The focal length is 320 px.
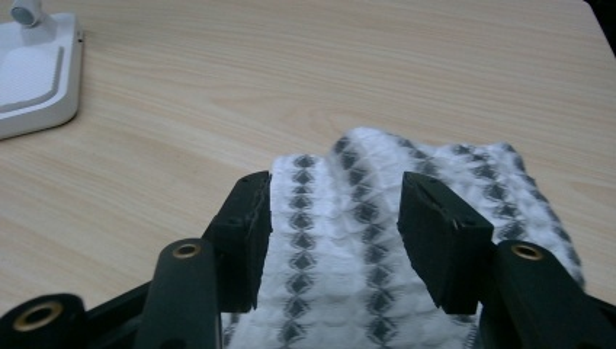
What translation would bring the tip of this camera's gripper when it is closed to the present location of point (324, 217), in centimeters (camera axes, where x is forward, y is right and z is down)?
(4.2, 0.0, 1.5)

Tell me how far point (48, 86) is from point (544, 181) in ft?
1.07

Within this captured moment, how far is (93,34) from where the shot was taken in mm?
316

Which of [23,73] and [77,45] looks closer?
[23,73]

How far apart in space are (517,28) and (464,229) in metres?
0.37

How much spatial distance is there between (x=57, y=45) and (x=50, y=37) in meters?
0.02

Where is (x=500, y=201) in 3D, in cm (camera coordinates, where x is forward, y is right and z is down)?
(15.7, 9.6, 1.4)

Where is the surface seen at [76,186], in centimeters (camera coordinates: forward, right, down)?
(18.5, -13.6, 0.7)

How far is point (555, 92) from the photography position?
25.2 centimetres

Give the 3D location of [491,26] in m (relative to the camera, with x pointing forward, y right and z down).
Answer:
(0.333, 0.196, -0.157)

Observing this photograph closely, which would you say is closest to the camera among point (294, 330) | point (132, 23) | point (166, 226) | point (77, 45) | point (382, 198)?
point (294, 330)

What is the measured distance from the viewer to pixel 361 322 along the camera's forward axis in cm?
12.2

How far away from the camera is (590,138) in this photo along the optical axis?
21.5 centimetres

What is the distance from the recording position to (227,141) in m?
0.21

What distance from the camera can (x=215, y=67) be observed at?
273mm

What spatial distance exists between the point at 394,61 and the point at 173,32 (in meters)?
0.22

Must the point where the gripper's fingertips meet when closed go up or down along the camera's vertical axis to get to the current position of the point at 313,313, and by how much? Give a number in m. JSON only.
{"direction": "down", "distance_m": 0.049}

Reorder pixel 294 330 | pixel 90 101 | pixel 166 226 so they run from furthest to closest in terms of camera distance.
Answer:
pixel 90 101, pixel 166 226, pixel 294 330

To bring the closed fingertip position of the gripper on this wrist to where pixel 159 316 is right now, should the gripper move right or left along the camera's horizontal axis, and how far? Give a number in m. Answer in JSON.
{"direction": "left", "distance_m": 0.032}

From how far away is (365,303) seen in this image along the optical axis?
4.92 inches

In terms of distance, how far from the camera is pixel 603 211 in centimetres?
17.4

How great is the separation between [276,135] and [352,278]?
11.5 centimetres

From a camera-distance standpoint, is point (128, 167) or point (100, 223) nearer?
point (100, 223)

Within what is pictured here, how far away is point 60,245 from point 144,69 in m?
0.17

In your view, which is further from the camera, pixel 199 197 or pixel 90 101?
pixel 90 101

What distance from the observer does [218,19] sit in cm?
33.9

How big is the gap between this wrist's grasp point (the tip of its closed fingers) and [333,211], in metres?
0.04
